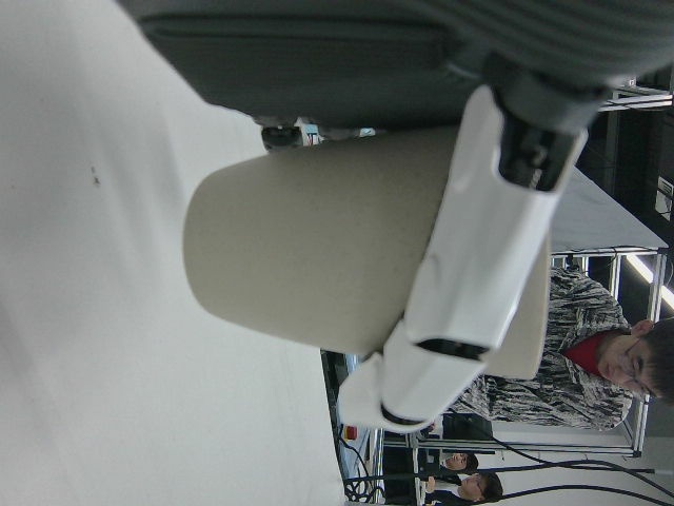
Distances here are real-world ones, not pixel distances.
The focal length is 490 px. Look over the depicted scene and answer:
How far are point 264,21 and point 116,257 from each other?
0.709 ft

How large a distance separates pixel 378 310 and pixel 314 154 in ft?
0.147

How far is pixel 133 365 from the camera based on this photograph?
272mm

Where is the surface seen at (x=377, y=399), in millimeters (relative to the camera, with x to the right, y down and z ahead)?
(9, 36, 118)

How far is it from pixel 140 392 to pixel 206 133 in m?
0.190

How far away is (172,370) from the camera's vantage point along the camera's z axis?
12.12 inches

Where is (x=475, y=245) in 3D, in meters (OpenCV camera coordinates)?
(0.023, -0.001, 0.083)

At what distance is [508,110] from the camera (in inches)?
2.80

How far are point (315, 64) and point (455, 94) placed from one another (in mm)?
26

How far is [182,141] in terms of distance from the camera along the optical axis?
331 millimetres

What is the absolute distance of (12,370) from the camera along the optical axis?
0.198 metres

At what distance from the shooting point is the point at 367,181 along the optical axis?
4.50 inches

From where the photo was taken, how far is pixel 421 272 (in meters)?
0.095

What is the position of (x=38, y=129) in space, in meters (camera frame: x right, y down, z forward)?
(-0.134, -0.054, 0.215)

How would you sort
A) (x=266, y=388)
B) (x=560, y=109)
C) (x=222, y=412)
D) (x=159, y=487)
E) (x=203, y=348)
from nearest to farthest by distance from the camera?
(x=560, y=109), (x=159, y=487), (x=203, y=348), (x=222, y=412), (x=266, y=388)

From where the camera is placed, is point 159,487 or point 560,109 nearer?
point 560,109

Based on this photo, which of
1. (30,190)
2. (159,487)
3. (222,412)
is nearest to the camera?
(30,190)

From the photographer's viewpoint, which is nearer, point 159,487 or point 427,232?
point 427,232

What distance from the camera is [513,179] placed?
0.245ft

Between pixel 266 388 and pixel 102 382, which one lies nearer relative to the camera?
pixel 102 382

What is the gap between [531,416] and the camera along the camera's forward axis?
142.8 cm

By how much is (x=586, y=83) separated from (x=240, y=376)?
1.247 ft

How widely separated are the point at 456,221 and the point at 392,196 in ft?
0.093
